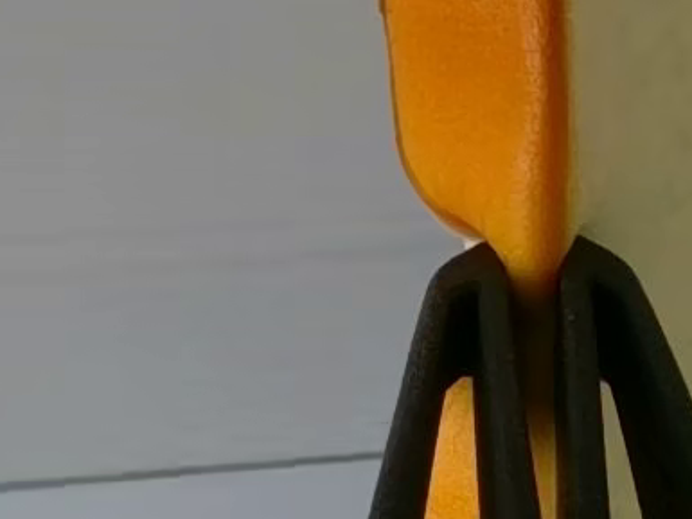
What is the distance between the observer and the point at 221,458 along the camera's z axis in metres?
0.89

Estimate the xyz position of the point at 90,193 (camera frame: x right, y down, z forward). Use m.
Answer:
(-0.107, -0.027, 0.505)

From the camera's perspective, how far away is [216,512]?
0.90m

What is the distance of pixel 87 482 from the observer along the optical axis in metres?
0.90

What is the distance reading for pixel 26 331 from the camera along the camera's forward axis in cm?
63.3

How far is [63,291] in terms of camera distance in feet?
1.94

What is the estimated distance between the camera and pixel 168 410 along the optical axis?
780 mm

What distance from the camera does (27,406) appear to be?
0.74 meters

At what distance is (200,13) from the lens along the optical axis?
0.40 metres

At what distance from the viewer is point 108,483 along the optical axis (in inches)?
35.67

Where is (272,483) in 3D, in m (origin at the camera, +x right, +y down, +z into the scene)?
(-0.057, 0.177, 0.912)
